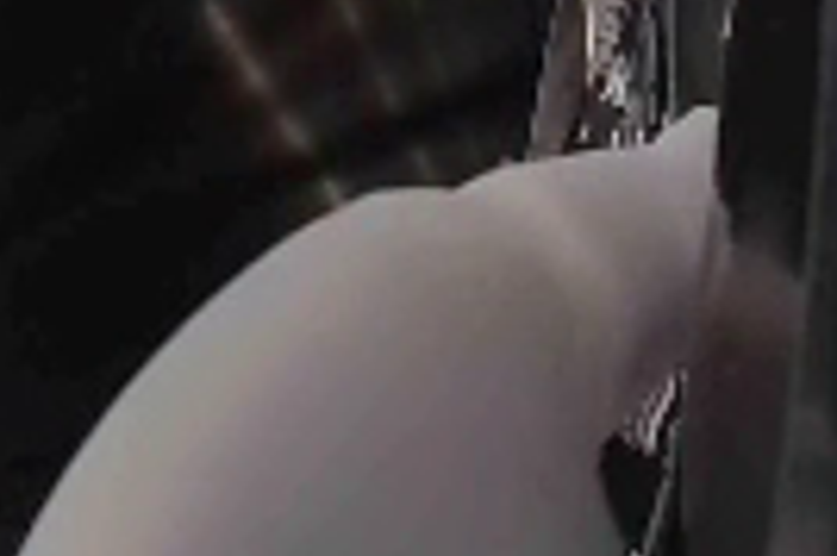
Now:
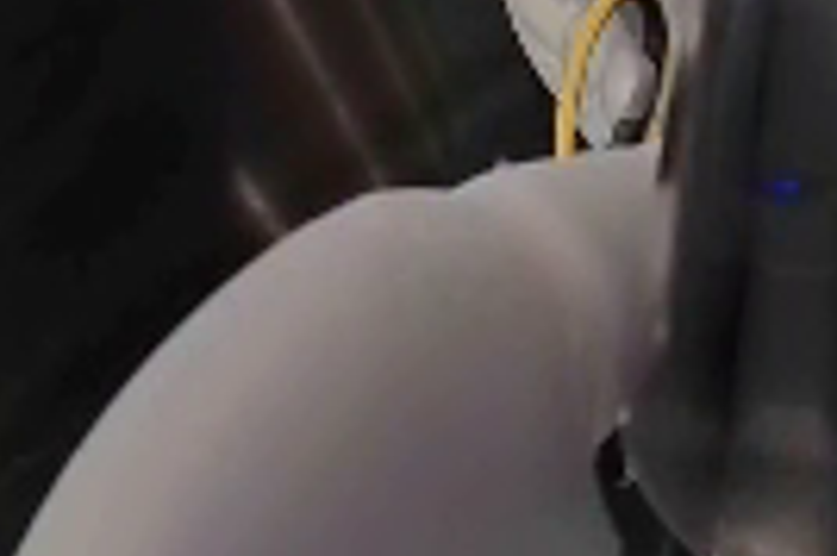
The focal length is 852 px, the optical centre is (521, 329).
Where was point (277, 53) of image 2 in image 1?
out of view
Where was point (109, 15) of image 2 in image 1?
out of view
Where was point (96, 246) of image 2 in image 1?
[54, 62]
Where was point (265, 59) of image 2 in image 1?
out of view
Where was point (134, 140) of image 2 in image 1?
out of view
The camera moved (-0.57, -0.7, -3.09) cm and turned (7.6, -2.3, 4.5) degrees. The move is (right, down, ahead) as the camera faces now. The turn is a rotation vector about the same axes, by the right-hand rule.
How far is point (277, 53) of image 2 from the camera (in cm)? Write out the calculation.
In image 1: out of view, so can't triangulate
Depth by eye ≈ 117.1 cm
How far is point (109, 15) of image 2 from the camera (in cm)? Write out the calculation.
In image 1: out of view, so can't triangulate
Depth by eye ≈ 113.5 cm
